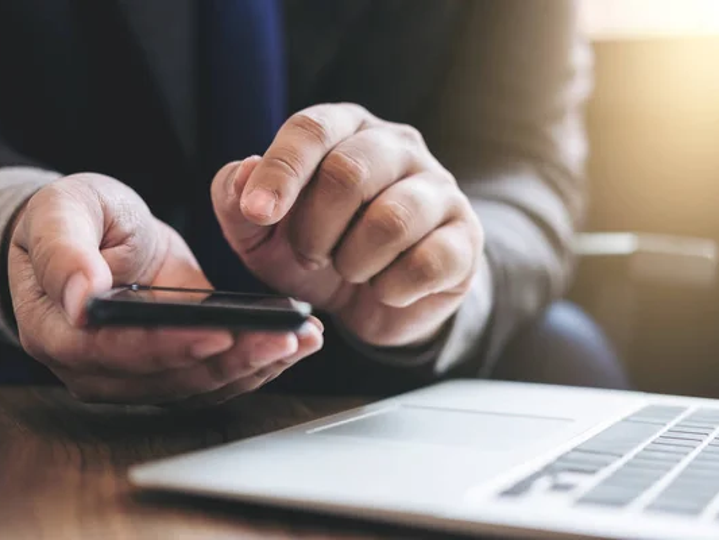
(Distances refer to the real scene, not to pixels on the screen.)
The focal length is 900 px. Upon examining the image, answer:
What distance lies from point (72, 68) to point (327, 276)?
340mm

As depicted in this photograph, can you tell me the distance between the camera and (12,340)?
500 mm

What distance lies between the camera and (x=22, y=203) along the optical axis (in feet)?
1.52

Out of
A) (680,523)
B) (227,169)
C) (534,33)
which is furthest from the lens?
(534,33)

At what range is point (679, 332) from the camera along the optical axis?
4.42 ft

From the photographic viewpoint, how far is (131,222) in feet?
1.40

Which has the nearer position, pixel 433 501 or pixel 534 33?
pixel 433 501

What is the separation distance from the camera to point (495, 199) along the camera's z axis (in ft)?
2.50

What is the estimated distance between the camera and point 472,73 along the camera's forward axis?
34.1 inches

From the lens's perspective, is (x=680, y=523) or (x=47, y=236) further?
(x=47, y=236)

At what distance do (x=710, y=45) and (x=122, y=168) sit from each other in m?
1.01

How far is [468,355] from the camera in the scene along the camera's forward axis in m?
0.64

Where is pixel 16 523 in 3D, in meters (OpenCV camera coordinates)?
(-0.10, 0.07, 0.26)

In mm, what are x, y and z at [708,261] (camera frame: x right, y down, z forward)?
(363, -9, 934)

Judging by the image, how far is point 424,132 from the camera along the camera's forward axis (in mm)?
872

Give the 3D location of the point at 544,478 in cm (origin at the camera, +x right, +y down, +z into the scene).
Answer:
(6, 6, 27)

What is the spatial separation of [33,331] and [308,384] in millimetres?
309

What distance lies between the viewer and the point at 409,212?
43 centimetres

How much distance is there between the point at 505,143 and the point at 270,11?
27 centimetres

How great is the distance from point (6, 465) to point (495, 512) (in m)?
0.19

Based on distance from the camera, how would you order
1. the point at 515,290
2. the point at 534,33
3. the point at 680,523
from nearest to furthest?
the point at 680,523 → the point at 515,290 → the point at 534,33

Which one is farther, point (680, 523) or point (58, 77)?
point (58, 77)

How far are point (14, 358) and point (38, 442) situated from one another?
1.04ft
